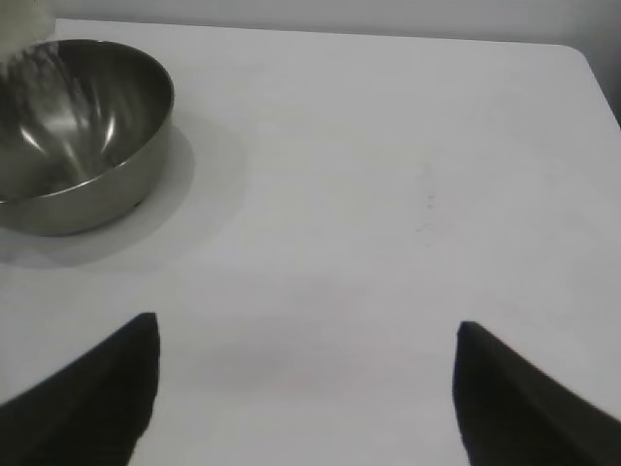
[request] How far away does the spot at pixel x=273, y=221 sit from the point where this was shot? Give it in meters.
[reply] 0.439 m
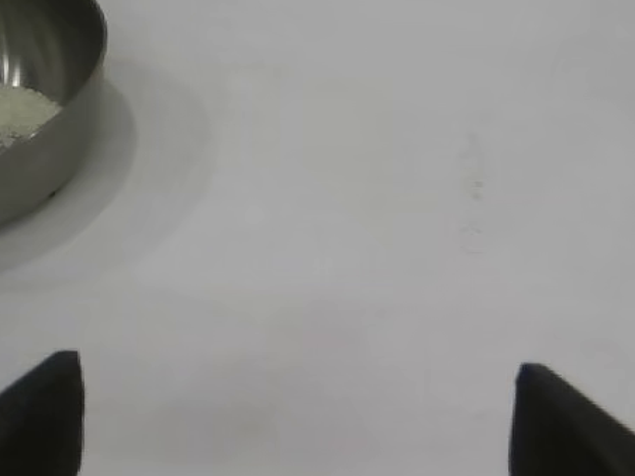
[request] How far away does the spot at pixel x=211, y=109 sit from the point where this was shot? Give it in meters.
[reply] 0.504 m
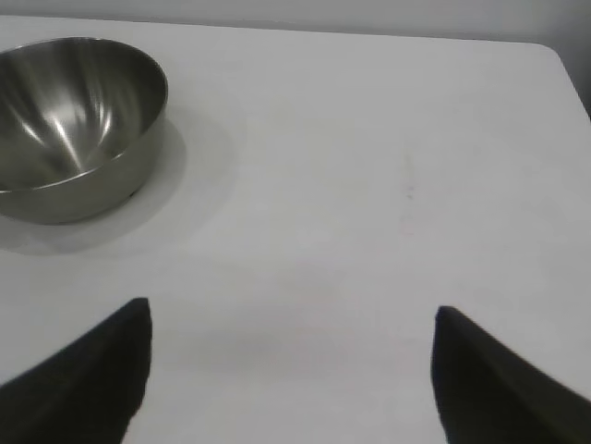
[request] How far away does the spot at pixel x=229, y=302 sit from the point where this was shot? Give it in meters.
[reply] 0.376 m
